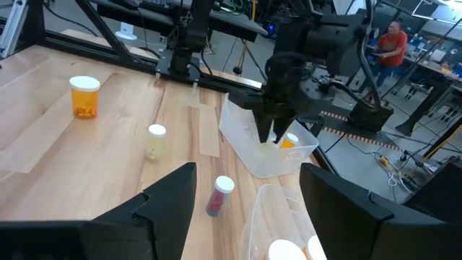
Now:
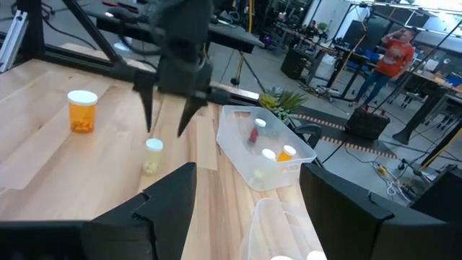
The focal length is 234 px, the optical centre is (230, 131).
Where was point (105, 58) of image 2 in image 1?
[107, 45]
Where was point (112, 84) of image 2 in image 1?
[114, 71]
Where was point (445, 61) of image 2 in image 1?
[452, 52]
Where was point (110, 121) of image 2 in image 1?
[112, 108]
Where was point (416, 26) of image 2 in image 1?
[424, 15]
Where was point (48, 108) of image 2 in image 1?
[51, 94]
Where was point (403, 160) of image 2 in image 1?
[405, 152]
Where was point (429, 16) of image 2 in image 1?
[438, 4]
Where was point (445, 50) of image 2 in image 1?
[453, 40]
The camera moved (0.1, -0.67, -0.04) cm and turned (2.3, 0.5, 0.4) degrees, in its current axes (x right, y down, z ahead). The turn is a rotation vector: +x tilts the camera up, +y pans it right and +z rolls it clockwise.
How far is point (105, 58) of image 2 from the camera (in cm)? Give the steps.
Match in image 1: (107, 45)
Lens distortion: small
Corrected for the turn = (107, 45) rotated by (-2.3, -0.5, -0.4) degrees = (106, 56)
Parallax in y = 56 − 58 = -2 px, too small to triangulate
Depth ≈ 67.6 cm
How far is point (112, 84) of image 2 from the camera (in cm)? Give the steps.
Match in image 1: (114, 71)
Lens distortion: small
Corrected for the turn = (114, 71) rotated by (-2.3, -0.5, -0.4) degrees = (112, 81)
Parallax in y = 81 − 84 = -3 px, too small to triangulate
Depth ≈ 60.4 cm
